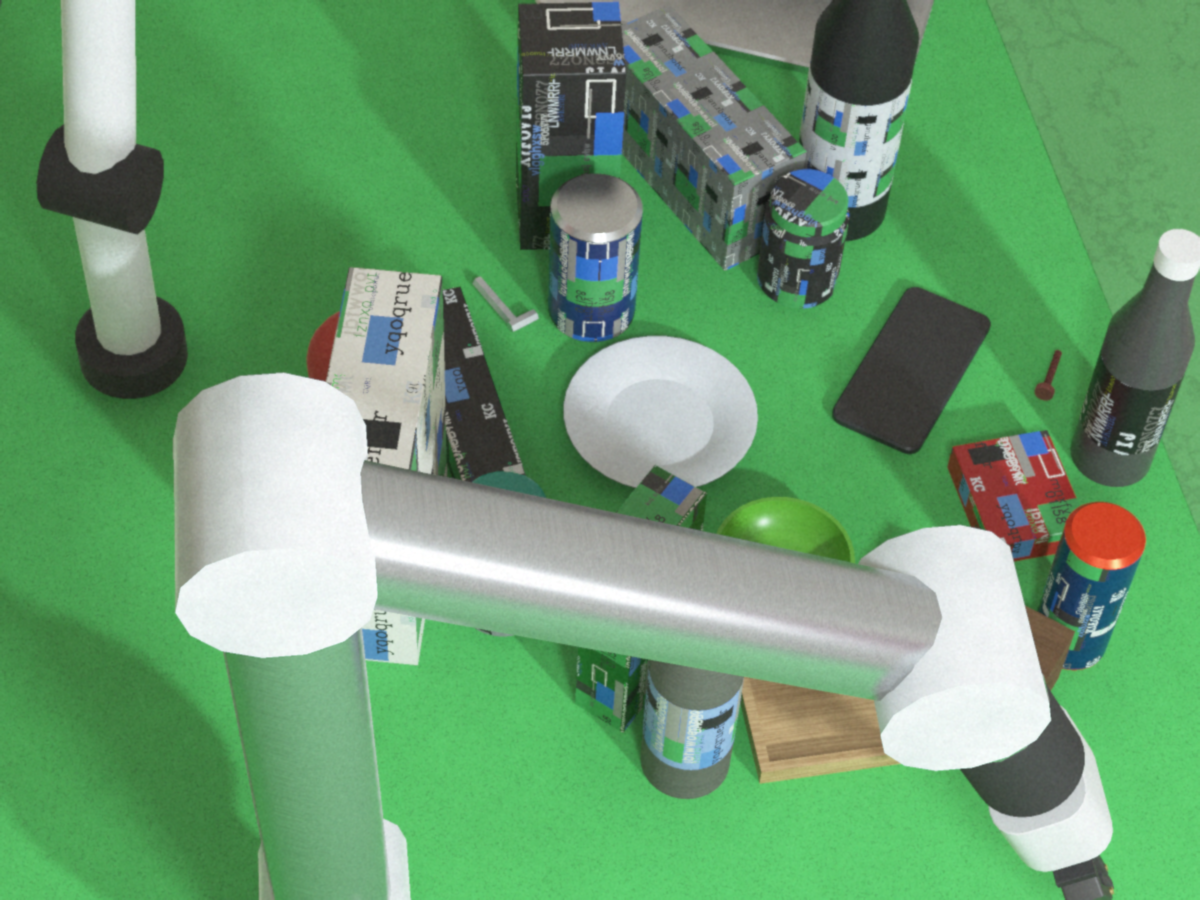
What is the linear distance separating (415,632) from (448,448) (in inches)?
6.58

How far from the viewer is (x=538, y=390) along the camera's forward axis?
1.83 metres

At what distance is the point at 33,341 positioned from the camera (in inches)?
72.38

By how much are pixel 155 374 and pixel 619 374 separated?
0.34m

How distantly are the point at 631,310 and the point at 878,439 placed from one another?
0.684 ft

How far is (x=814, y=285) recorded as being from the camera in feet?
6.09

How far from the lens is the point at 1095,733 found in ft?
5.49

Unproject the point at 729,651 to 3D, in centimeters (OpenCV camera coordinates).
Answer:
(6.3, 9.8, 120.1)

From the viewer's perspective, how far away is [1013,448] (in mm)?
1779

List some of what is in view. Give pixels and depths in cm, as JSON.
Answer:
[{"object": "plate", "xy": [660, 411], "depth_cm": 181.6}]

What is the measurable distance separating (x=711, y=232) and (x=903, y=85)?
19.0cm

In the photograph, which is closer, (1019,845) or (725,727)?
(1019,845)

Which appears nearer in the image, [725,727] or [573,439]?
[725,727]

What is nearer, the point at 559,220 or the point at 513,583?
the point at 513,583

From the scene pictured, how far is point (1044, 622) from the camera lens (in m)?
1.65

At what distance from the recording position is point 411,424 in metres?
1.53

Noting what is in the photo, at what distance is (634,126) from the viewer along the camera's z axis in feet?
6.33

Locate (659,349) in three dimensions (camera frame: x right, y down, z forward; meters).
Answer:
(0.044, -0.075, 1.838)
